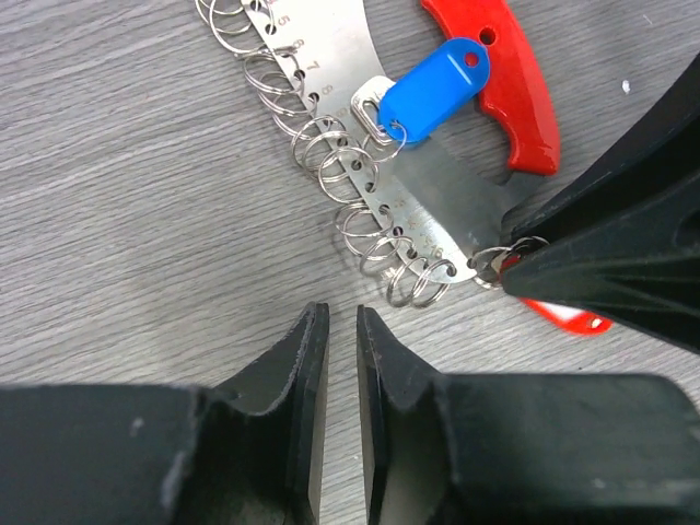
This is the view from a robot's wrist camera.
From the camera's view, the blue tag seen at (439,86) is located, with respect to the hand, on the right.
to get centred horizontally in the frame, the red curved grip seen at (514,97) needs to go left.
